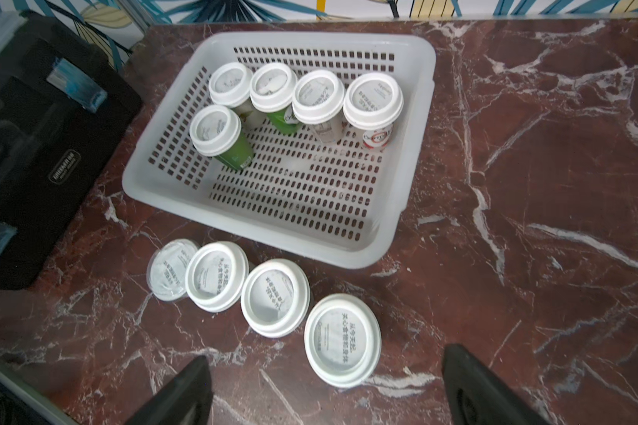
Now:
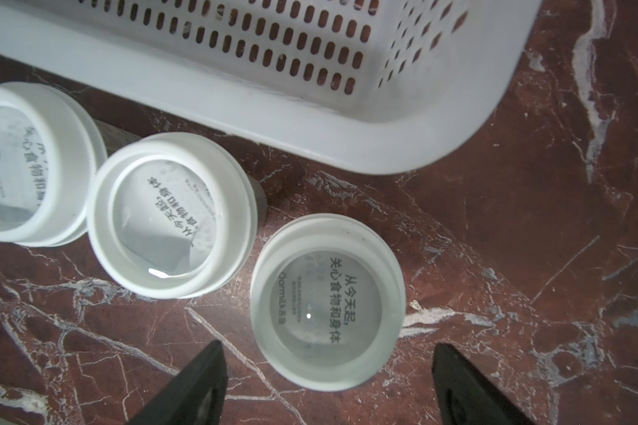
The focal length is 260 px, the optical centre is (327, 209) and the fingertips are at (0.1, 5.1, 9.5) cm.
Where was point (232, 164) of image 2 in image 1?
[301, 271]
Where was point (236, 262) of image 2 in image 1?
[299, 317]
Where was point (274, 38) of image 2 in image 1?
[321, 217]
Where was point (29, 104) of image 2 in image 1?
[227, 248]
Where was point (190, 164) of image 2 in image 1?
[285, 270]
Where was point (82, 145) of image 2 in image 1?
[242, 265]
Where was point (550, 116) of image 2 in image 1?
[469, 248]
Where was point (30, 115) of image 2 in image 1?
[227, 252]
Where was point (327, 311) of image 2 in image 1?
[341, 344]
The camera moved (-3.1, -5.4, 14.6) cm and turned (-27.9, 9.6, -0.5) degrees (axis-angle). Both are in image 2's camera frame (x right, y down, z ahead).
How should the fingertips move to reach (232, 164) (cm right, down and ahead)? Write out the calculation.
In image 1: (301, 271)
Lens distortion: small, but non-square pixels can throw off triangulation
Estimated depth: about 11.8 cm
Right of the camera = (x - centre x) * depth / focal length = (232 - 327) * 11.8 / 260 = -4.3 cm
Down from the camera = (y - centre y) * depth / focal length = (164 - 209) * 11.8 / 260 = -2.0 cm
Offset = (right, down, depth) - fingertips = (-4.3, -2.0, 11.8) - (0.1, 5.1, 9.5) = (-4.4, -7.1, 2.3) cm
If I closed now, would that point be between the fingertips? no
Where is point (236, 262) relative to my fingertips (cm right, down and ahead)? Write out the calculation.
In image 1: (299, 317)
Lens distortion: small, but non-square pixels can throw off triangulation
Estimated depth: about 11.9 cm
Right of the camera = (x - centre x) * depth / focal length = (236 - 327) * 11.9 / 260 = -4.2 cm
Down from the camera = (y - centre y) * depth / focal length = (262 - 209) * 11.9 / 260 = 2.4 cm
Offset = (right, down, depth) - fingertips = (-4.2, 2.4, 11.9) - (0.1, 5.1, 9.5) = (-4.3, -2.7, 2.4) cm
If I closed now, would that point be between the fingertips? no
